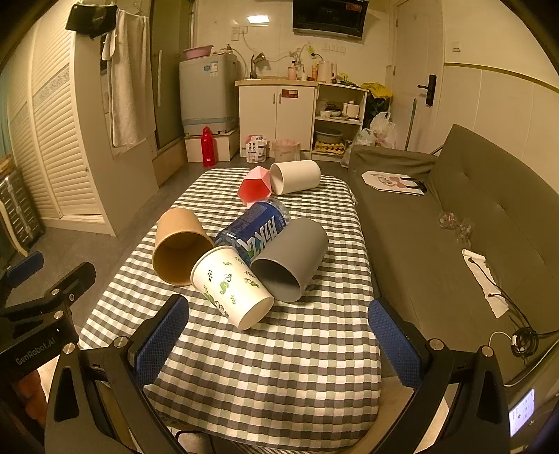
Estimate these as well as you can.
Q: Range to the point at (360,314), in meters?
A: Depth: 0.249 meters.
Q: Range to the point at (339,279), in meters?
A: Depth: 0.295 meters.
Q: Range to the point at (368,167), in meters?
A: Depth: 1.114 meters.
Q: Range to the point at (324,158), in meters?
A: Depth: 2.042 meters.
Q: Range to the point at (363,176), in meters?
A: Depth: 1.070 meters.
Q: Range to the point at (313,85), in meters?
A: Depth: 1.581 meters.
